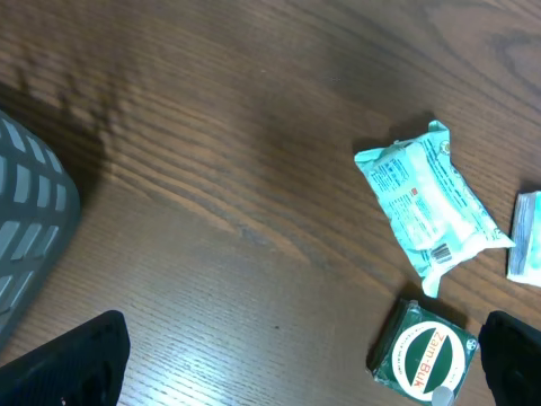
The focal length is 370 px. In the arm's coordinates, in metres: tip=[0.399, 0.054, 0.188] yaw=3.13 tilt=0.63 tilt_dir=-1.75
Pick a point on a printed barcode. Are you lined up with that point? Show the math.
Printed barcode: at (440, 254)
Where the gripper would land if it went straight down: (269, 287)
Gap right in the picture ≈ 0.125 m
Gap up in the picture ≈ 0.025 m
Picture right, in the arm's axes = (cos(yaw), sin(yaw)) = (cos(3.13), sin(3.13)) = (-1.000, 0.012)
Picture up, in the arm's axes = (-sin(yaw), cos(yaw)) = (-0.012, -1.000)
Move = gap right · picture right + gap up · picture up = 0.125 · (-1.000, 0.012) + 0.025 · (-0.012, -1.000) = (-0.125, -0.024) m
Target = tip + move = (0.399, 0.054) + (-0.125, -0.024) = (0.274, 0.030) m
Length of the move = √((-0.125)² + (-0.024)²) = 0.127 m
Lined up (within 0.02 m)? 0.127 ≥ 0.02, so no
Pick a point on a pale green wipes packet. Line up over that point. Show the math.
Pale green wipes packet: at (445, 229)
Where the gripper would land if it went straight down: (269, 287)
Gap right in the picture ≈ 0.127 m
Gap up in the picture ≈ 0.044 m
Picture right, in the arm's axes = (cos(yaw), sin(yaw)) = (cos(3.13), sin(3.13)) = (-1.000, 0.012)
Picture up, in the arm's axes = (-sin(yaw), cos(yaw)) = (-0.012, -1.000)
Move = gap right · picture right + gap up · picture up = 0.127 · (-1.000, 0.012) + 0.044 · (-0.012, -1.000) = (-0.128, -0.042) m
Target = tip + move = (0.399, 0.054) + (-0.128, -0.042) = (0.271, 0.012) m
Length of the move = √((-0.128)² + (-0.042)²) = 0.135 m
Lined up before the move (within 0.02 m)? 0.135 ≥ 0.02, so no
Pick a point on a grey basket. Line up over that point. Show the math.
Grey basket: at (9, 208)
Where the gripper would land if it went straight down: (269, 287)
Gap right in the picture ≈ -0.134 m
Gap up in the picture ≈ 0.044 m
Picture right, in the arm's axes = (cos(yaw), sin(yaw)) = (cos(3.13), sin(3.13)) = (-1.000, 0.012)
Picture up, in the arm's axes = (-sin(yaw), cos(yaw)) = (-0.012, -1.000)
Move = gap right · picture right + gap up · picture up = -0.134 · (-1.000, 0.012) + 0.044 · (-0.012, -1.000) = (0.133, -0.046) m
Target = tip + move = (0.399, 0.054) + (0.133, -0.046) = (0.532, 0.008) m
Length of the move = √(0.133² + (-0.046)²) = 0.141 m
Lined up before the move (within 0.02 m)? 0.141 ≥ 0.02, so no
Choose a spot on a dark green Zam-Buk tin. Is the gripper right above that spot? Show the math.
Dark green Zam-Buk tin: at (419, 360)
Where the gripper would land if it went straight down: (269, 287)
Gap right in the picture ≈ 0.110 m
Gap up in the picture ≈ -0.051 m
Picture right, in the arm's axes = (cos(yaw), sin(yaw)) = (cos(3.13), sin(3.13)) = (-1.000, 0.012)
Picture up, in the arm's axes = (-sin(yaw), cos(yaw)) = (-0.012, -1.000)
Move = gap right · picture right + gap up · picture up = 0.110 · (-1.000, 0.012) + (-0.051) · (-0.012, -1.000) = (-0.109, 0.052) m
Target = tip + move = (0.399, 0.054) + (-0.109, 0.052) = (0.290, 0.106) m
Length of the move = √((-0.109)² + 0.052²) = 0.121 m
Lined up (within 0.02 m)? 0.121 ≥ 0.02, so no
